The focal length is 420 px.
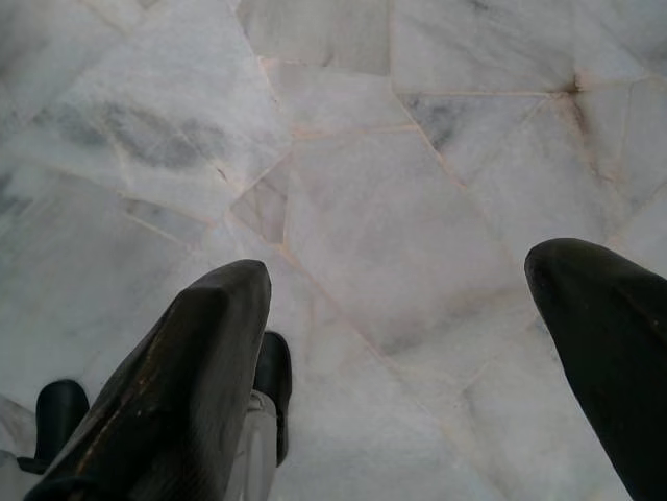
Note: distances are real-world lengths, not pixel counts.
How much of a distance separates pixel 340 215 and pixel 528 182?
317 mm

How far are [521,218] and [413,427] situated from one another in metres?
0.375

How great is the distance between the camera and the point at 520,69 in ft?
2.326

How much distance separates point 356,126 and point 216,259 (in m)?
0.307

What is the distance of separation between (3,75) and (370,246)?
638mm

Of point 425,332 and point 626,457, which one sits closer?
point 626,457

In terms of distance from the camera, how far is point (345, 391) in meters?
0.650

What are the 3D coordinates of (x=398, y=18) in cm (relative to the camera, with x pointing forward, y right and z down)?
(69.9, 10.6, -38.0)

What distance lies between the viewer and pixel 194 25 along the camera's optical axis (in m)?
0.681

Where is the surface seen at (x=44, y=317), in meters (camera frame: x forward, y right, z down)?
(0.634, -0.440, 0.107)

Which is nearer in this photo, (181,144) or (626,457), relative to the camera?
(626,457)

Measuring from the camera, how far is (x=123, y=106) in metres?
0.667

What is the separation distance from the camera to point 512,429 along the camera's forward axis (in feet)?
2.168

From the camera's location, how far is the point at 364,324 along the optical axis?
25.90 inches

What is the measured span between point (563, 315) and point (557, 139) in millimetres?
721

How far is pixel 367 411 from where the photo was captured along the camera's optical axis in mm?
650

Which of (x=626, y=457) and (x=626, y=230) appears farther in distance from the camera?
(x=626, y=230)

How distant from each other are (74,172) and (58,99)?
0.398ft

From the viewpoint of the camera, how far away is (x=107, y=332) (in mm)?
637

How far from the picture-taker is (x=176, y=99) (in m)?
0.671

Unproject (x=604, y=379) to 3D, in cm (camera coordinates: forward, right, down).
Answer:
(7.5, 4.8, 2.4)
